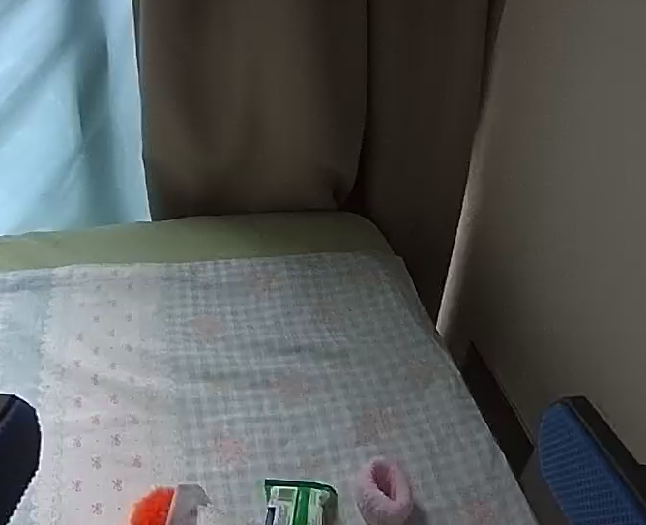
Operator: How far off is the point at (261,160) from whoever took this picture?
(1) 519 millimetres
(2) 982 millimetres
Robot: (2) 982 millimetres
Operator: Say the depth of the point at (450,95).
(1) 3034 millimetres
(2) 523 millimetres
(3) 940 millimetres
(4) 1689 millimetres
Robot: (3) 940 millimetres
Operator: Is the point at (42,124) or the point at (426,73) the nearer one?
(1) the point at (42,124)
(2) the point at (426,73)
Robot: (2) the point at (426,73)
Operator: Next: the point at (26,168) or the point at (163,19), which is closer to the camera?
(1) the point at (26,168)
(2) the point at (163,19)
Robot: (2) the point at (163,19)
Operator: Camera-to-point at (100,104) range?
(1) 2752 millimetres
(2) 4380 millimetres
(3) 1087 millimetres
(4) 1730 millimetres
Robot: (3) 1087 millimetres
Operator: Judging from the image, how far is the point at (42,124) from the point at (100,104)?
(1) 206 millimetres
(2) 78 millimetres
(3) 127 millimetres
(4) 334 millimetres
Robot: (3) 127 millimetres
